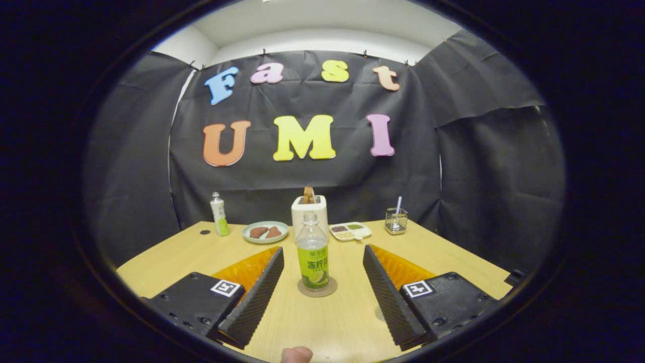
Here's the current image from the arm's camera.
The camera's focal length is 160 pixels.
Which is farther away in this picture, the surface at (287,213) or the surface at (354,258)? Answer in JSON. Answer: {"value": "surface at (287,213)"}
camera to the surface at (319,296) distance pls
Use inches. Answer in JSON. Answer: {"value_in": 10.4}
Can you tell how much farther the camera is from the surface at (230,152) than from the surface at (254,287) in inches? Answer in JSON. Answer: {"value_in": 27.4}
Quick check: how far is the surface at (341,244) from the surface at (354,258) in inches? Answer in JSON. Answer: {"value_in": 4.4}
